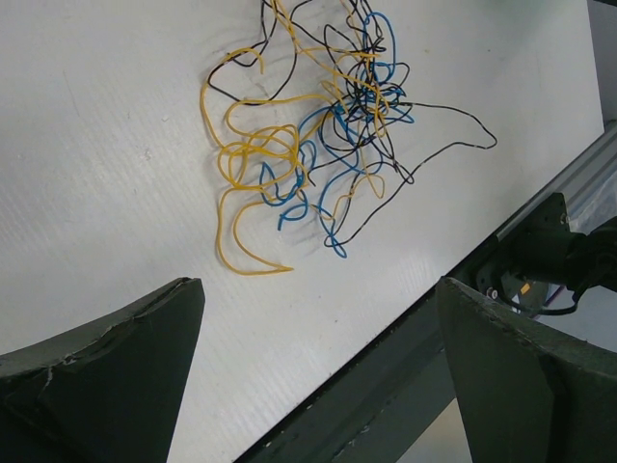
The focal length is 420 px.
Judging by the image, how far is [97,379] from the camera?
8.3cm

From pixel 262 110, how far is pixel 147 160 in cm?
8.8

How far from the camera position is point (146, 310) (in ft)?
0.355

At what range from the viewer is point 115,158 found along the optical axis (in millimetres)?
257

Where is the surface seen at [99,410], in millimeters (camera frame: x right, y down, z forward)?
(-41, 36, 84)

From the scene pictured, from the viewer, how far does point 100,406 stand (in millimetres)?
84

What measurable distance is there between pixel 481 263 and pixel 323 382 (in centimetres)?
22.0

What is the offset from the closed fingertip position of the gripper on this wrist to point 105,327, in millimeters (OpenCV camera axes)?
(-49, 2, -52)

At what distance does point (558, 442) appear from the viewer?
0.071 m

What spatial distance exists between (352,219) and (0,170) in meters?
0.240

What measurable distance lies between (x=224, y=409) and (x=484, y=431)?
24.8 centimetres

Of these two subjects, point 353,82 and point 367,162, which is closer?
point 353,82

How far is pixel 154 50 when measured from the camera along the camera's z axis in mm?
262

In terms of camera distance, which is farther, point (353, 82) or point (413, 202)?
point (413, 202)

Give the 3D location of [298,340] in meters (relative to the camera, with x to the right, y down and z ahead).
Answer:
(-0.008, 0.089, 0.341)

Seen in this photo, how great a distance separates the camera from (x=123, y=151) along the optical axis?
0.849ft

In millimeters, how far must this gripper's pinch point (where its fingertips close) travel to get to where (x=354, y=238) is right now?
214

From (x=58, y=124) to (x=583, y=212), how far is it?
631 millimetres

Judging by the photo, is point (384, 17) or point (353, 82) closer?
point (353, 82)

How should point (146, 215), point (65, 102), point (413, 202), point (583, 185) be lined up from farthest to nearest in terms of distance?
point (583, 185) → point (413, 202) → point (146, 215) → point (65, 102)

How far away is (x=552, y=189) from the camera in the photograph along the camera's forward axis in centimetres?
52.9

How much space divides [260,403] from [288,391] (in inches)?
0.98

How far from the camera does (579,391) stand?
65mm

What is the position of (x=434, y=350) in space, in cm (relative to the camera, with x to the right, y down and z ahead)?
(13.1, 12.4, 43.4)

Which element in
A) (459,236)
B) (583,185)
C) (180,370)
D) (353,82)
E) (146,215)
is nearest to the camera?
(180,370)

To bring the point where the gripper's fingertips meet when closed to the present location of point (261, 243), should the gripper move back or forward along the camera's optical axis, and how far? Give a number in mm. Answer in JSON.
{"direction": "forward", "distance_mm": 165}

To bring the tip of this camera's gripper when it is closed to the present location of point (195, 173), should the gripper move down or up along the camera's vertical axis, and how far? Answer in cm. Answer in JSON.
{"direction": "up", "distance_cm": 5.8}
